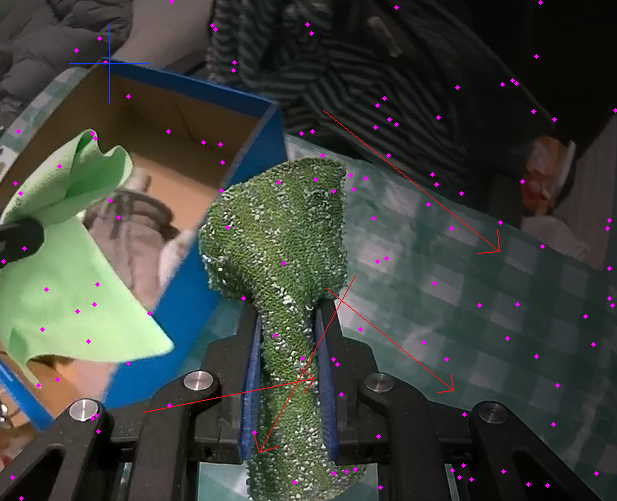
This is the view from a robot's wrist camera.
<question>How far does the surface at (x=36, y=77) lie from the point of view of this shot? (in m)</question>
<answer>0.715</answer>
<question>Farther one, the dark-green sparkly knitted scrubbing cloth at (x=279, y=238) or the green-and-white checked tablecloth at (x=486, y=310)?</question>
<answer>green-and-white checked tablecloth</answer>
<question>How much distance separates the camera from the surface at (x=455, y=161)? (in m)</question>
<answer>0.523</answer>
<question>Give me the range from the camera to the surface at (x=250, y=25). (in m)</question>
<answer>0.457</answer>
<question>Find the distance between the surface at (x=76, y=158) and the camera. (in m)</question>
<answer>0.124</answer>
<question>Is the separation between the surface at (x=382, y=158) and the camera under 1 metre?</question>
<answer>Yes</answer>
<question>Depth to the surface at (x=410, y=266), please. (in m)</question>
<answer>0.338</answer>
